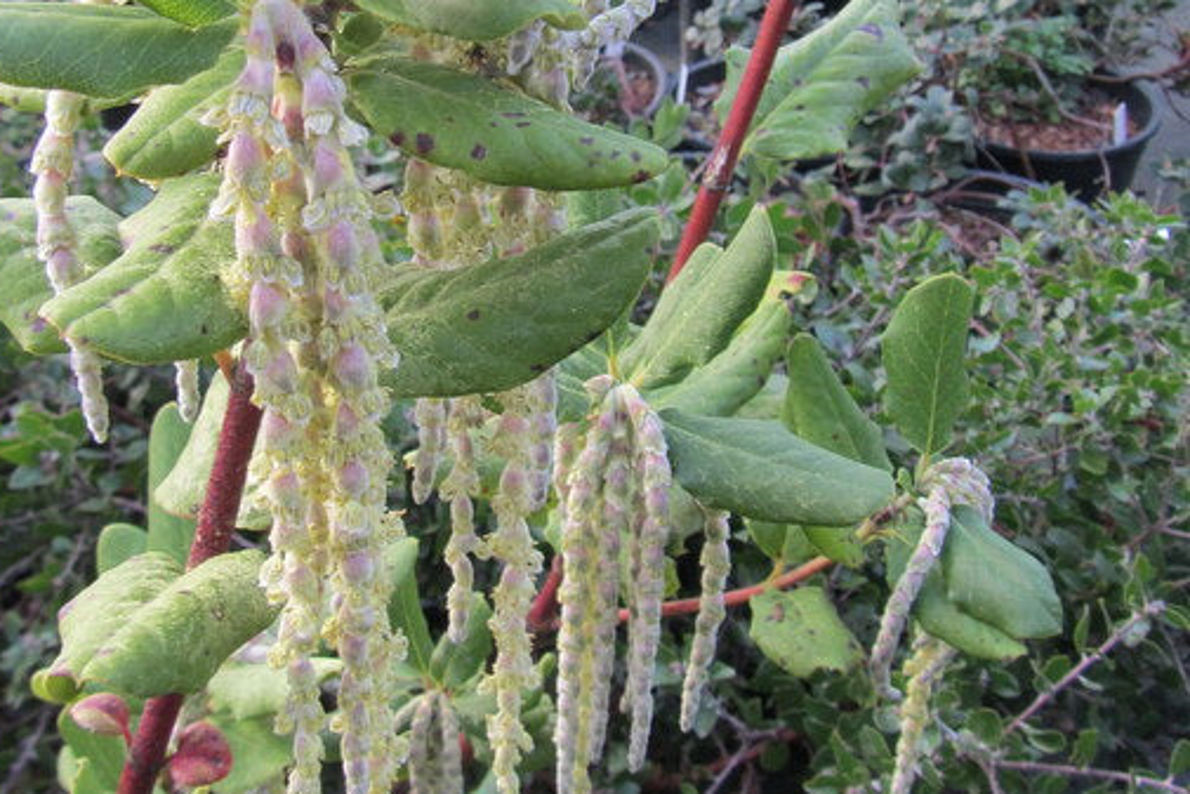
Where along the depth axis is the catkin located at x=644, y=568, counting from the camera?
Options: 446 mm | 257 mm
446 mm

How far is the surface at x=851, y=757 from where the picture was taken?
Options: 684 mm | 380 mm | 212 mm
684 mm

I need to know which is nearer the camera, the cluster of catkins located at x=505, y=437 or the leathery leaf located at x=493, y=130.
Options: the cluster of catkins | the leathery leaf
the leathery leaf

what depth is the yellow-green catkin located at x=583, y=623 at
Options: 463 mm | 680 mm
463 mm

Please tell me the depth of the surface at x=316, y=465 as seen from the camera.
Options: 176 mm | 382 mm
382 mm

